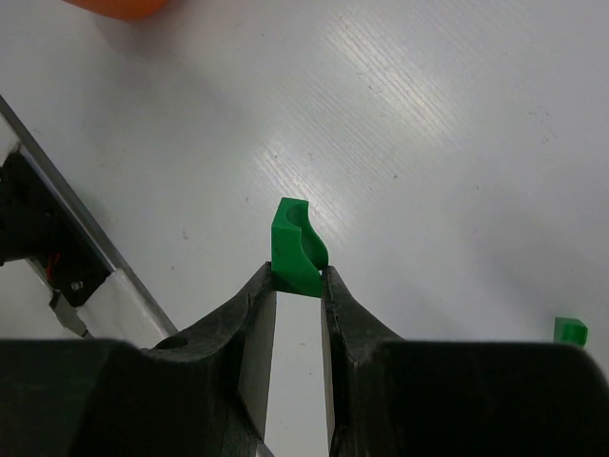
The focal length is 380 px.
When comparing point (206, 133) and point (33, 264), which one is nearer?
point (206, 133)

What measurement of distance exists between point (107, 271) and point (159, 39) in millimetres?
259

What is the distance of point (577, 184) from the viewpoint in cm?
27.0

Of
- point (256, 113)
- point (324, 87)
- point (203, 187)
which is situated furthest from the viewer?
point (203, 187)

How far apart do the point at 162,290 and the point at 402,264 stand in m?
0.260

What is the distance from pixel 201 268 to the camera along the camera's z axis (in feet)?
1.275

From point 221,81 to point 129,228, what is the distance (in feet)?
0.628

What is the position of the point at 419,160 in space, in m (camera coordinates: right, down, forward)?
(0.088, -0.054, 0.306)

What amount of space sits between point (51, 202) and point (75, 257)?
2.86 inches

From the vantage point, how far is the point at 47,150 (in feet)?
1.467

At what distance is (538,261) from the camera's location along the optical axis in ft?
0.931

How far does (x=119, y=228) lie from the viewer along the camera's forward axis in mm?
421

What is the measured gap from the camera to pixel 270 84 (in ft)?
1.123

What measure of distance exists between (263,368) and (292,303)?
0.162 ft

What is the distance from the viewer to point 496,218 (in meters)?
0.291

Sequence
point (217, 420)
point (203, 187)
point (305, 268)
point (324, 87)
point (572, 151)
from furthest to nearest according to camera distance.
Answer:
point (203, 187), point (324, 87), point (572, 151), point (305, 268), point (217, 420)

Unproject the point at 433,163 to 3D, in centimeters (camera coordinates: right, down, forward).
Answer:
(9.8, -5.1, 30.2)

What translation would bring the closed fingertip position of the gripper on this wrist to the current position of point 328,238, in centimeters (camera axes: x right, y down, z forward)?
(2.0, -0.8, 18.9)

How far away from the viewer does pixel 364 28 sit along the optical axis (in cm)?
30.9

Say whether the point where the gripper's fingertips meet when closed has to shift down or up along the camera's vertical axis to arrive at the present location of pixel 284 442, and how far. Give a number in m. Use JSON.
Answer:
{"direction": "down", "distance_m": 0.040}

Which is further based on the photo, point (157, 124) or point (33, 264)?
point (33, 264)

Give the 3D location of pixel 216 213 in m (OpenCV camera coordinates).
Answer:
(-0.096, -0.013, 0.376)

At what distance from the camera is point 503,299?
29.5 centimetres

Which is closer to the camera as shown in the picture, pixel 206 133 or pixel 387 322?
pixel 387 322

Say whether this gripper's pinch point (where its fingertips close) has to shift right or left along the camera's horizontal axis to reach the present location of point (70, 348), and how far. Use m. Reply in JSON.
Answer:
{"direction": "left", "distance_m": 0.017}

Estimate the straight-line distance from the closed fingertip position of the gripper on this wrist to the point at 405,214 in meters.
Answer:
0.187

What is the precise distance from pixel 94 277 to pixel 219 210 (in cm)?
18.2
